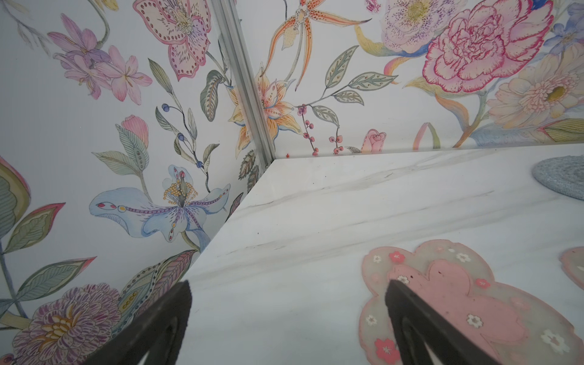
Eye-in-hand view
how to center the jaws on the pink flower coaster at (512, 325)? left or right, up or down, how much
No need to be exact. Answer: 7 inches to the right, then 3 inches down
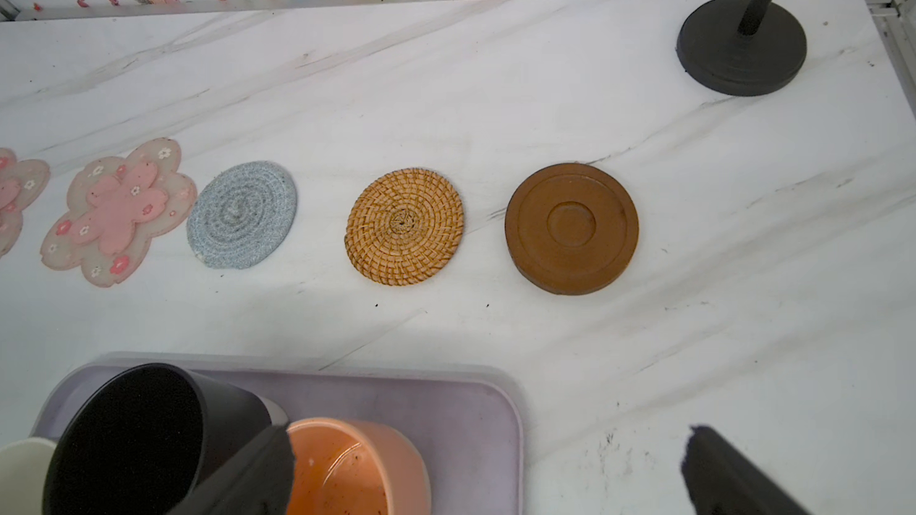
how to center the jaws on the peach-orange cup at (359, 508)? left or right, up or down, how much
No need to be exact. Answer: 3 inches to the left, then 8 inches down
